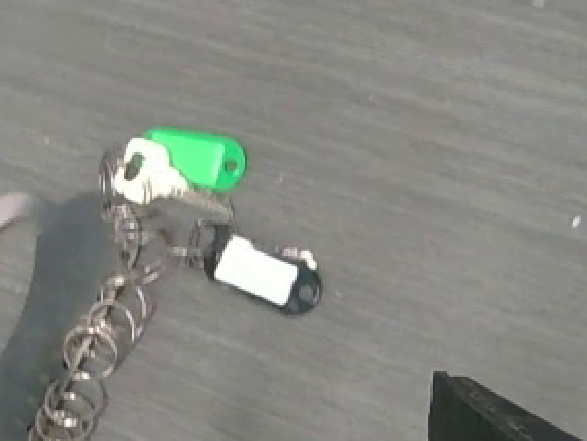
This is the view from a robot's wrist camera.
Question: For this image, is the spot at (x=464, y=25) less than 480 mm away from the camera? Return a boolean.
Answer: true

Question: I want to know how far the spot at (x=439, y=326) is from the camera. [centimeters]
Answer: 30.6

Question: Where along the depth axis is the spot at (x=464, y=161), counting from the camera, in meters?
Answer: 0.322

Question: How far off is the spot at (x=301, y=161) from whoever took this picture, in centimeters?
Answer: 33.1

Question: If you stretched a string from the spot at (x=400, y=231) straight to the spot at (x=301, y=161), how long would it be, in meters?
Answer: 0.049

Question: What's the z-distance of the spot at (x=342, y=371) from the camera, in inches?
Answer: 12.0

